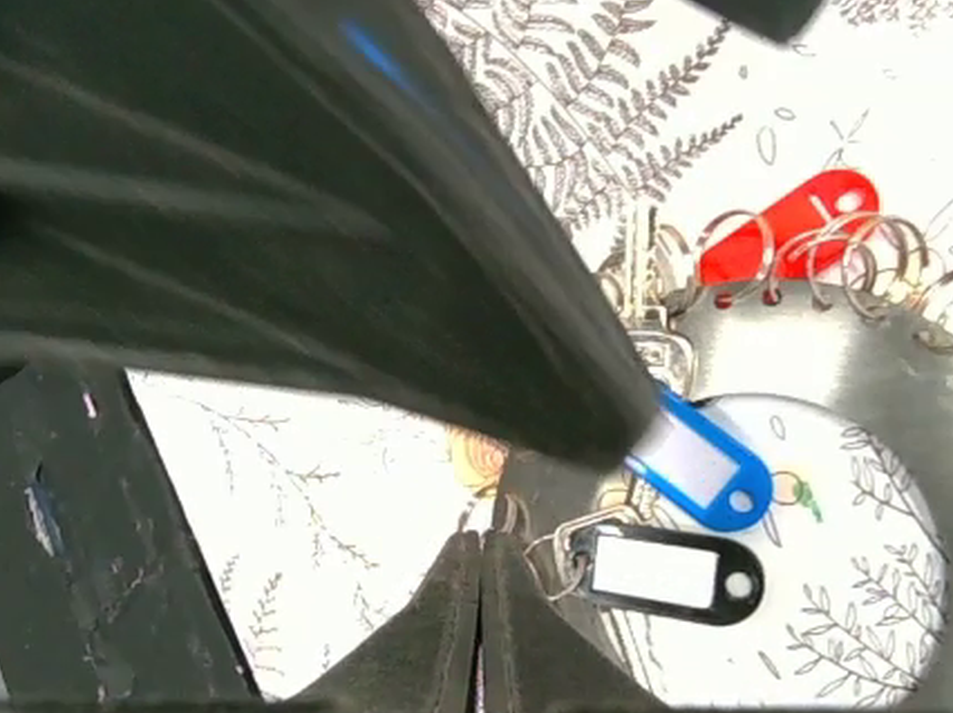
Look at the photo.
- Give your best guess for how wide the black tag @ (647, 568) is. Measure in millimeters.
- 21 mm.
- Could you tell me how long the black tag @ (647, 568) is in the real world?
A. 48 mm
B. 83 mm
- A. 48 mm
